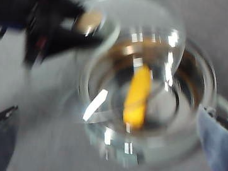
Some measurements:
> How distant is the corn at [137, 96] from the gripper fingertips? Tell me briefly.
0.404 meters in a straight line.
